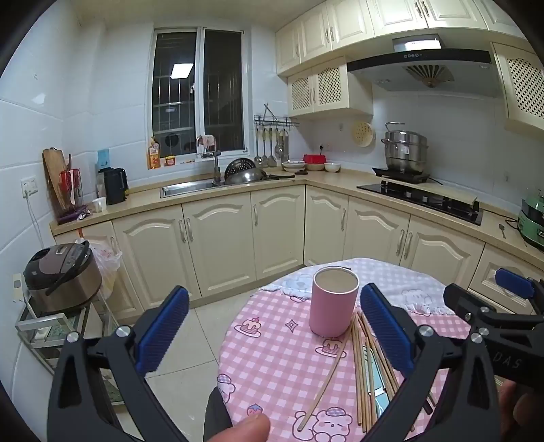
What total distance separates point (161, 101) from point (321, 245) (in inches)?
67.72

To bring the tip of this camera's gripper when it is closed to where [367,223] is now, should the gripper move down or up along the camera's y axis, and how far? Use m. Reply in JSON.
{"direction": "up", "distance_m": 0.058}

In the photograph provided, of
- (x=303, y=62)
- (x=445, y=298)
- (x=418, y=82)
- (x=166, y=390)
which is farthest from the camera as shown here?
(x=303, y=62)

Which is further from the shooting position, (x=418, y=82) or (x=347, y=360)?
(x=418, y=82)

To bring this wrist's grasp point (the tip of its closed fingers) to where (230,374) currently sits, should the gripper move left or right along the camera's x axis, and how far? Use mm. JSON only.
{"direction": "left", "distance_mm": 70}

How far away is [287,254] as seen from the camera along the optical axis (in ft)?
5.270

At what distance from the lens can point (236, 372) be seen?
0.894 ft

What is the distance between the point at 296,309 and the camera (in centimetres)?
41.2

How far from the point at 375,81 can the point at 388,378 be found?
5.200 ft

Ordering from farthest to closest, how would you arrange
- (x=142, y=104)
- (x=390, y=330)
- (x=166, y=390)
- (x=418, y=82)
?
(x=142, y=104) > (x=418, y=82) > (x=166, y=390) > (x=390, y=330)

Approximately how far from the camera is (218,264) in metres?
1.320

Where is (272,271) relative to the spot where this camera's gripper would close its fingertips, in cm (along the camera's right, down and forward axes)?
(-1.3, 30.5, 145.2)

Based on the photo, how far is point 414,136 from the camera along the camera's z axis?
2.940 feet

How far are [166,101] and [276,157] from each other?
1143mm

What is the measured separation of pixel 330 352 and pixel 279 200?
1170 mm

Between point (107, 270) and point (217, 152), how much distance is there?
1.126m

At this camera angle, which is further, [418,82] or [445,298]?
[418,82]

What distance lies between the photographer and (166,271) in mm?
1143

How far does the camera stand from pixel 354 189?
1.115 meters

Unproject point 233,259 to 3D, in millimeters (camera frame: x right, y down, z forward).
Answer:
(-272, 214, 1366)

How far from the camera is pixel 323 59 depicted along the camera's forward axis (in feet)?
3.937

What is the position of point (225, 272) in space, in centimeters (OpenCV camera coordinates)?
(-32.9, 30.4, 136.8)

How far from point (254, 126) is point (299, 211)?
89.0 centimetres

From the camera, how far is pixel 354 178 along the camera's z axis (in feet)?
4.881

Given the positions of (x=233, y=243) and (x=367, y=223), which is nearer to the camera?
(x=367, y=223)

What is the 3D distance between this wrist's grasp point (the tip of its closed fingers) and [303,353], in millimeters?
259

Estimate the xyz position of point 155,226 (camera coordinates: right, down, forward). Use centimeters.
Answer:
(-66.1, -0.4, 103.2)
